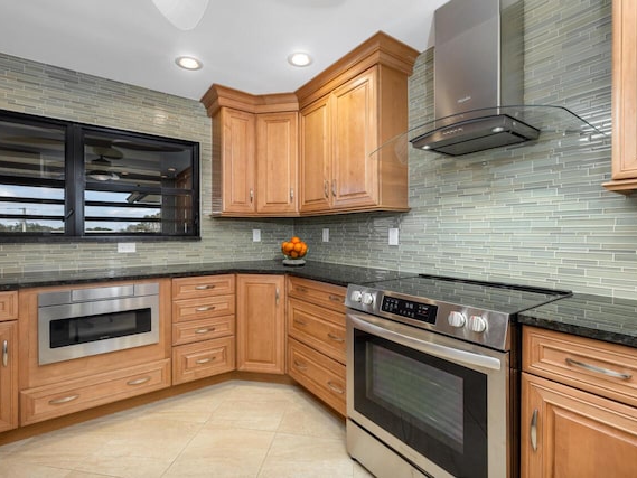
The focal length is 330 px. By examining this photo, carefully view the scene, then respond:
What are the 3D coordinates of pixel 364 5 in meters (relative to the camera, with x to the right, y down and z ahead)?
(0.24, -1.26, 1.77)

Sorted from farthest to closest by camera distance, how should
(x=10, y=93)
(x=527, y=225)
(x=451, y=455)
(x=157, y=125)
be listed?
(x=157, y=125) > (x=10, y=93) > (x=527, y=225) > (x=451, y=455)

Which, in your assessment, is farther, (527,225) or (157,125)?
(157,125)

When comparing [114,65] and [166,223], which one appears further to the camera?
[166,223]

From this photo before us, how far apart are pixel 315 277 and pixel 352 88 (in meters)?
1.35

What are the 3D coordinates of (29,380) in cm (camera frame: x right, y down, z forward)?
(-170, 83, 189)

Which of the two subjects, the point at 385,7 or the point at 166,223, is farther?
the point at 166,223

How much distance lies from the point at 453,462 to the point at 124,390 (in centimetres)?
204

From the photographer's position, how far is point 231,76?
256 centimetres

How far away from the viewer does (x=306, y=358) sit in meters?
2.34

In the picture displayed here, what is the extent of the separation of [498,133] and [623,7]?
0.56m

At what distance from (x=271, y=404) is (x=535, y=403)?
5.68ft

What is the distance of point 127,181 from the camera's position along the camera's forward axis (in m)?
2.69

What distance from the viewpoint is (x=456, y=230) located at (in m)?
2.05

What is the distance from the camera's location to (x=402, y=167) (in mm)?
2307

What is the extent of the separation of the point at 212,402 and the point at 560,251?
236cm

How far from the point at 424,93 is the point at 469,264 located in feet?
3.85

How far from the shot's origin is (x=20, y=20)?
1874mm

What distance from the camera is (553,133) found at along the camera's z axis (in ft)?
5.30

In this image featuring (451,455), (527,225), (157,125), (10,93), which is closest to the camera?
(451,455)

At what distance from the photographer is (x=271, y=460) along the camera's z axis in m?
1.75

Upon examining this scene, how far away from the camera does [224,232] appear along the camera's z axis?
315 cm

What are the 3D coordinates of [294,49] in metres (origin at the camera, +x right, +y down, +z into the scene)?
(-0.16, -1.26, 2.19)
